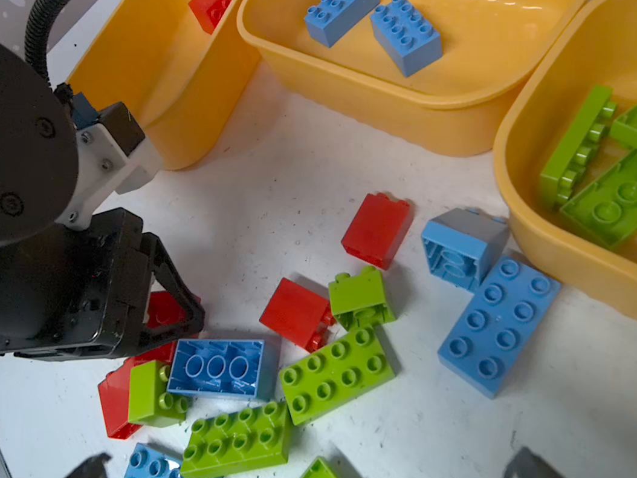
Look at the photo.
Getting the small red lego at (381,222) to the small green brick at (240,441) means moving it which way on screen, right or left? left
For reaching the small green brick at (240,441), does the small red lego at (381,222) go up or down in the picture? down
